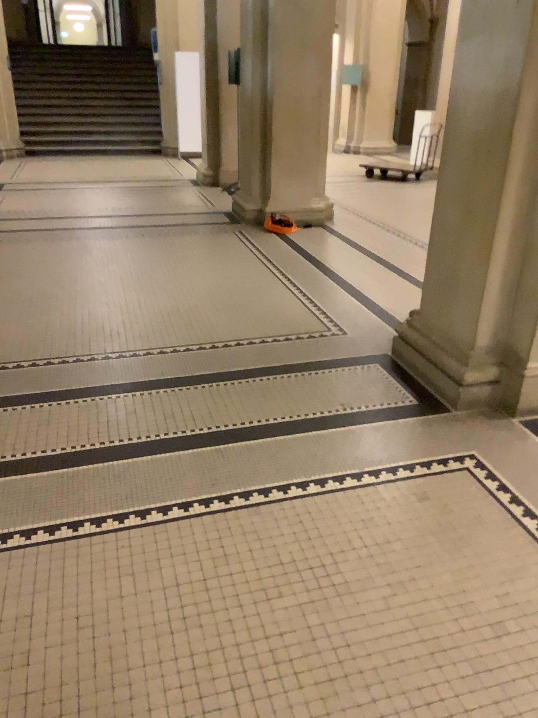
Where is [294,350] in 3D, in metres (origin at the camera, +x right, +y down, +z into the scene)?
(0.16, 0.00, 3.56)

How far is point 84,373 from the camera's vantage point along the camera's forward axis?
3283mm

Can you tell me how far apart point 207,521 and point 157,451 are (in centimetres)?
51

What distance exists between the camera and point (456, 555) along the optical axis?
2.04 m

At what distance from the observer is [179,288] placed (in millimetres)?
4582

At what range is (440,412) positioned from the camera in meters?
2.93

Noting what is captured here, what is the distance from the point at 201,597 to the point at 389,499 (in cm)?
84

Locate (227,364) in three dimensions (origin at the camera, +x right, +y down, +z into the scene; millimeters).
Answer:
(-234, 77, 3387)

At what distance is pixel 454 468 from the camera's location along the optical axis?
2.51 m

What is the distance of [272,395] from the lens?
306cm

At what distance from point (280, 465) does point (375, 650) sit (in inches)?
36.8

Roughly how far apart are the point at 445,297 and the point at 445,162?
2.25 feet

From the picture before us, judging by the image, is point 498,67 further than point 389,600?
Yes

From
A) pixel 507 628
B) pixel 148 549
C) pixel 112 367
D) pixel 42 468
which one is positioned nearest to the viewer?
pixel 507 628

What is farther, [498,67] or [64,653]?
[498,67]

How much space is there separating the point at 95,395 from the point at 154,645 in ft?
5.19

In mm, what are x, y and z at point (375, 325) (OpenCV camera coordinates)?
(723, -173, 3982)

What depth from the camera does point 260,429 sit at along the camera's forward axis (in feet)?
9.06

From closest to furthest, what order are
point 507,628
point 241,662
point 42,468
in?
point 241,662
point 507,628
point 42,468

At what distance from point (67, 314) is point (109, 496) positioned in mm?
2101

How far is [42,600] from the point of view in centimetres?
184

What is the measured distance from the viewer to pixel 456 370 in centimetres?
301

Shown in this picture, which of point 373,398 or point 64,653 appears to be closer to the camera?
point 64,653
